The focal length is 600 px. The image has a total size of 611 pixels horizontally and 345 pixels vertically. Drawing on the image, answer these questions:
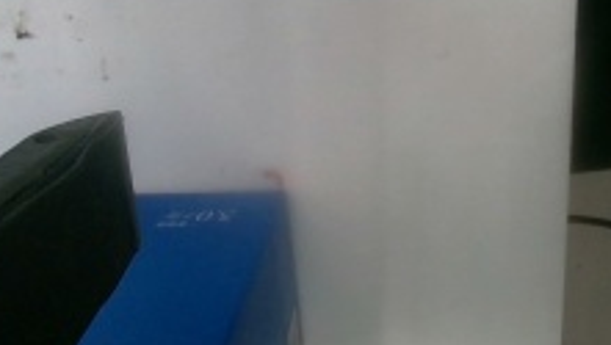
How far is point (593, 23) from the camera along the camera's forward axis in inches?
18.61

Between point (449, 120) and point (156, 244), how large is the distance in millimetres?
143

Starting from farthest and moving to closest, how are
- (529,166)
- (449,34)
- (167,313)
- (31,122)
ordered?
1. (31,122)
2. (529,166)
3. (449,34)
4. (167,313)

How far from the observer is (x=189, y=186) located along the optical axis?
0.311 metres

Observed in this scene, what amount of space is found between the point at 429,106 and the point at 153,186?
144mm

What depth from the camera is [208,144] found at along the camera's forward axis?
0.301m

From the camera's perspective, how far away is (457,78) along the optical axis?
274mm

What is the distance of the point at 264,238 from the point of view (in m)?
0.263

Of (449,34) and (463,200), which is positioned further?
(463,200)

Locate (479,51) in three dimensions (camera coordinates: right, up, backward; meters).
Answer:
(0.081, 0.056, -0.268)

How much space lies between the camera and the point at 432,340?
0.332 m

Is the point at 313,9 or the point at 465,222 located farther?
the point at 465,222

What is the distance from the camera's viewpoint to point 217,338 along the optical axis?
203 mm

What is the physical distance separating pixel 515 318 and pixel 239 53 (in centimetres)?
20.1

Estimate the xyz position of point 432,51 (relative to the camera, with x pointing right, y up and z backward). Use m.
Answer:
(0.059, 0.056, -0.271)

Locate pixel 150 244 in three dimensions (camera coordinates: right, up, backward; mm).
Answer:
(-64, -29, -264)

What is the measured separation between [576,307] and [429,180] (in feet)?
2.957

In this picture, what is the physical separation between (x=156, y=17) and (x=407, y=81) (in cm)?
12.0

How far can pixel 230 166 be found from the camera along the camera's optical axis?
0.305 meters

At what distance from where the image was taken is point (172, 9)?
0.278 meters

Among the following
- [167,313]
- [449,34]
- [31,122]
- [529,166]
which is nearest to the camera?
[167,313]

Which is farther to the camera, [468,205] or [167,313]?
[468,205]

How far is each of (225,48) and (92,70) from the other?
0.065 metres
